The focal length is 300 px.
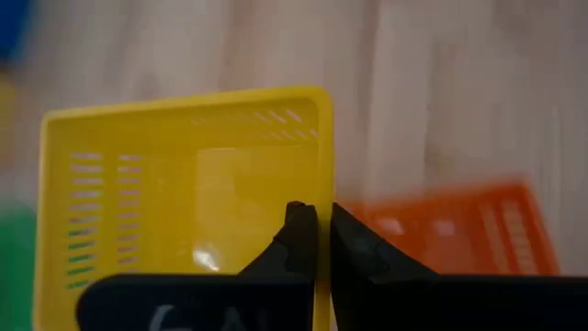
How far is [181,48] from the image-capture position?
298 millimetres

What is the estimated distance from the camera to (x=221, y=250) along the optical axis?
0.179 metres

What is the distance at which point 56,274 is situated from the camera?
0.146m

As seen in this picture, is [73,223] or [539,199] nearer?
[73,223]

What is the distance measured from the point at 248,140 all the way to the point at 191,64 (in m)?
0.174

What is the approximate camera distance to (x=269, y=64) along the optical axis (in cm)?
28.2

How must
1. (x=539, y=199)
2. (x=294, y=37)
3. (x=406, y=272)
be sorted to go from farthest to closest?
(x=294, y=37), (x=539, y=199), (x=406, y=272)

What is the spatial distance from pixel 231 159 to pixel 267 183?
2.8 cm

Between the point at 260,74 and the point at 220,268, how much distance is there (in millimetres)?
182

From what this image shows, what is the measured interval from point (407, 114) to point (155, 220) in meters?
0.214

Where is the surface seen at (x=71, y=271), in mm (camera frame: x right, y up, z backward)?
(-116, -53, -152)

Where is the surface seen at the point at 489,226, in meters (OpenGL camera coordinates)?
(0.154, -0.047, -0.236)

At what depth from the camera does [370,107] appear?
0.862 feet

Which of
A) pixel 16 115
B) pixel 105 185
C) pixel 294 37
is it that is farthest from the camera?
pixel 16 115

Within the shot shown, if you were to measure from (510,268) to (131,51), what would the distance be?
0.398 meters

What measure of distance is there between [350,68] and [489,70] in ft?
0.387

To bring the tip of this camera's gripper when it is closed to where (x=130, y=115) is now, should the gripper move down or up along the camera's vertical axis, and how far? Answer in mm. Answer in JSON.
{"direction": "up", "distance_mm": 44}

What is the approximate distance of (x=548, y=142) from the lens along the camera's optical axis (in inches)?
9.42

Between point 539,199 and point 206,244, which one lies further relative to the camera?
point 539,199

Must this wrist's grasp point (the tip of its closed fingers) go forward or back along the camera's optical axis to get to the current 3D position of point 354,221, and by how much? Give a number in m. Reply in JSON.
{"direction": "back", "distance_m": 0.021}

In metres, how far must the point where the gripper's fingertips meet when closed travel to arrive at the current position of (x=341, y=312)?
0.036

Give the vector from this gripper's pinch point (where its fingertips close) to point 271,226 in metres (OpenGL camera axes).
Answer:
(-0.024, -0.014, -0.062)

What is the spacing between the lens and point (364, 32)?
0.273 m

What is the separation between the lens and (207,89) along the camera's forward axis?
28.7 centimetres

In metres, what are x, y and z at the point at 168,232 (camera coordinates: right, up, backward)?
(-0.081, -0.040, -0.187)

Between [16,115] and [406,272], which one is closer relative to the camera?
[406,272]

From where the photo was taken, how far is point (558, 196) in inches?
9.18
